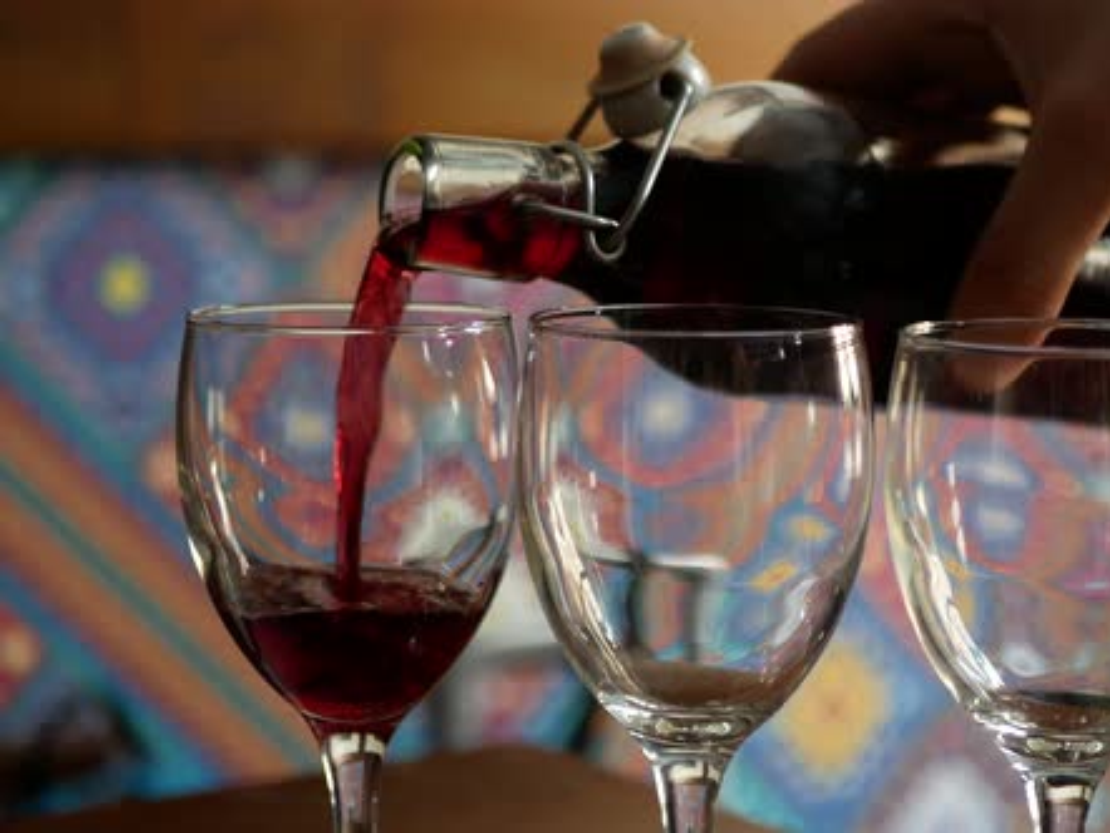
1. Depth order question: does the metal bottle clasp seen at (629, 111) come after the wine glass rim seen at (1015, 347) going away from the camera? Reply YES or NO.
YES
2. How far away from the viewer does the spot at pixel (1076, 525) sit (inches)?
The camera sees the spot at pixel (1076, 525) at a depth of 21.9 inches.
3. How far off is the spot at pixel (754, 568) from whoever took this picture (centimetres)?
The spot at pixel (754, 568) appears at a camera distance of 57.6 centimetres.
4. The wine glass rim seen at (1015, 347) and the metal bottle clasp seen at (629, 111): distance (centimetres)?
Going straight from the wine glass rim seen at (1015, 347) to the metal bottle clasp seen at (629, 111) covers 22.7 centimetres.
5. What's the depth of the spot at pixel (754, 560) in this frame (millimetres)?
The distance between the lens and the spot at pixel (754, 560) is 576 millimetres.
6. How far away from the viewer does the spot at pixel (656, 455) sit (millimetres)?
Seen from the camera, the spot at pixel (656, 455) lies at a depth of 575 millimetres.
